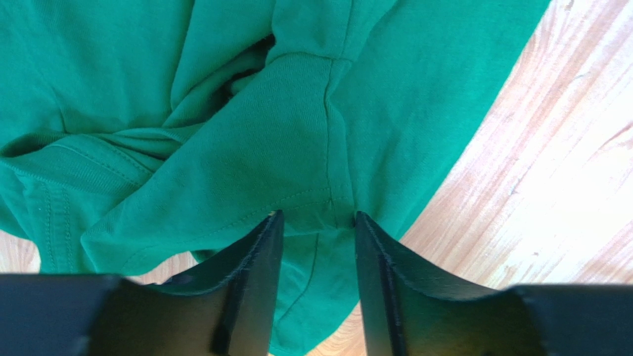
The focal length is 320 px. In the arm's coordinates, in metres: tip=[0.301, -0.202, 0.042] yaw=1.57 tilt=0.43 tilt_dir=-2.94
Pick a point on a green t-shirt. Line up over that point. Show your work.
Green t-shirt: pixel (188, 124)
Spot straight below the gripper: (319, 222)
Offset right in the picture: about -0.064 m
Offset up in the picture: about 0.040 m
Picture right, in the arm's axes = (cos(yaw), sin(yaw)) = (cos(1.57), sin(1.57)) = (0.001, 1.000)
Picture up, in the arm's axes = (-sin(yaw), cos(yaw)) = (-1.000, 0.001)
Move = offset right * picture right + offset up * picture up = -0.064 * (0.001, 1.000) + 0.040 * (-1.000, 0.001) = (-0.040, -0.064) m
New position = tip + move = (0.301, -0.202) + (-0.040, -0.064) = (0.261, -0.266) m
Length of the move = sqrt((-0.040)^2 + (-0.064)^2) = 0.075 m
Lined up before the move (within 0.02 m)? 0.075 >= 0.02, so no
